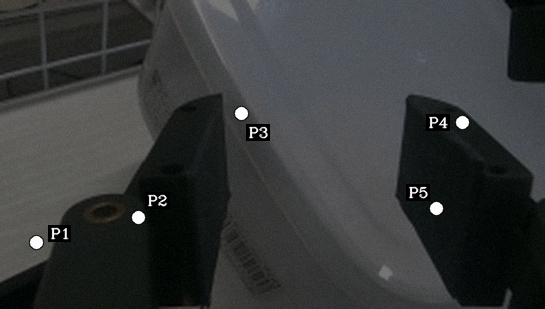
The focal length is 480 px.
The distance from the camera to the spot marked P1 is 0.364 metres.
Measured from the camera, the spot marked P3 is 0.175 metres away.
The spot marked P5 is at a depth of 0.099 metres.
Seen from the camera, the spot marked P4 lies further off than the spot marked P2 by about 0.024 metres.
